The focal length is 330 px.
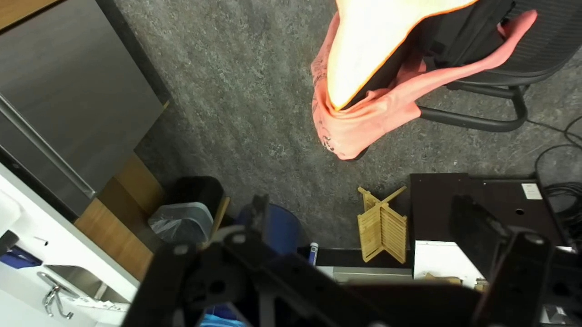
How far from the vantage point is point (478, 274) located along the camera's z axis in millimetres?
1637

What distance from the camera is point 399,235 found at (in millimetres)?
1959

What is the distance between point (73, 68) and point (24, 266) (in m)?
0.946

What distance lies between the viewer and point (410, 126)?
1.690 meters

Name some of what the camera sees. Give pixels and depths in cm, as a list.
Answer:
- cloth (363,46): 45.4 cm
- wooden rack (382,227): 207.8 cm

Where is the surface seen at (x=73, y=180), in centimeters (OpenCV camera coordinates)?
(-83.1, 6.3, 127.1)

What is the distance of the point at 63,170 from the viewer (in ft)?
4.066

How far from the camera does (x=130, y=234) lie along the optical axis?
5.006 ft

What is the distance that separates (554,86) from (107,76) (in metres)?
1.912

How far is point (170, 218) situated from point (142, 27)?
1118 millimetres

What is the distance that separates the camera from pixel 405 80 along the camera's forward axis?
1.991 ft

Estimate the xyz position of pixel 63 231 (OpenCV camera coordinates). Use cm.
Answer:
(-84.3, 25.0, 123.3)

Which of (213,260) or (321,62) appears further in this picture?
(321,62)

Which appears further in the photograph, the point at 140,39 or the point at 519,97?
the point at 140,39

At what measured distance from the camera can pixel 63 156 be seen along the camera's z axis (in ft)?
4.072

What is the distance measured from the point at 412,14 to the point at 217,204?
6.834 ft

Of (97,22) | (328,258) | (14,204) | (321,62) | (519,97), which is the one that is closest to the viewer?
(321,62)

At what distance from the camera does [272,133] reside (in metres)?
1.921
